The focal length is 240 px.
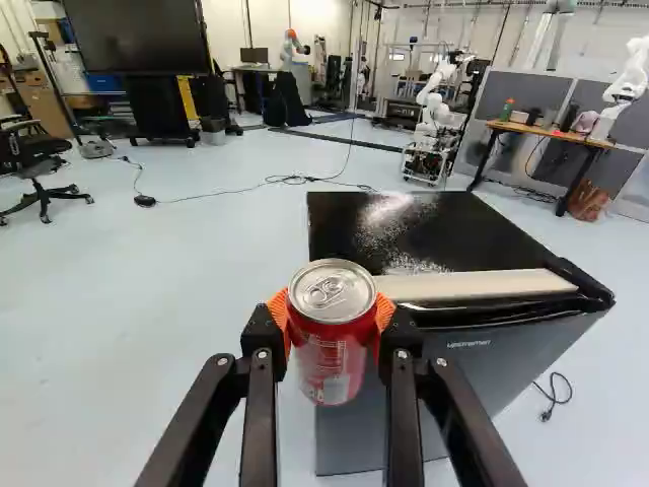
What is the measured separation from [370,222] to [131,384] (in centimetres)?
112.5

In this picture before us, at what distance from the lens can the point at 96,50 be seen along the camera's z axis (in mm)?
2771

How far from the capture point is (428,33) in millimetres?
6006

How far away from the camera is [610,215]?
2.575m

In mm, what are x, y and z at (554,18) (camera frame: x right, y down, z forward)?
(2276, -2446, 2343)

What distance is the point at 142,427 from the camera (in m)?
0.824

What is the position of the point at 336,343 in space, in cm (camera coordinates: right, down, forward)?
(0.1, 5.2, 14.4)

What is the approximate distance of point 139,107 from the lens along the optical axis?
3.302 meters

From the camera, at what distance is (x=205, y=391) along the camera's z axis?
107 mm

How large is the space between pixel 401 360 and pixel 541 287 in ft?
1.304

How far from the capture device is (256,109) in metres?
6.303

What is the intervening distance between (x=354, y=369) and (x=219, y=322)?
1206 mm

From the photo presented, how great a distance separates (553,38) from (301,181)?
10.873 ft

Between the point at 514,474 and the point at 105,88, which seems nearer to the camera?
the point at 514,474

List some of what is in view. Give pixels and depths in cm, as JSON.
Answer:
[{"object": "fridge", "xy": [445, 222], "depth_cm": 54.8}]

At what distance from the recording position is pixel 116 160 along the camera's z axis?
3.081 metres

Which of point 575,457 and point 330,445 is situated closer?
point 330,445
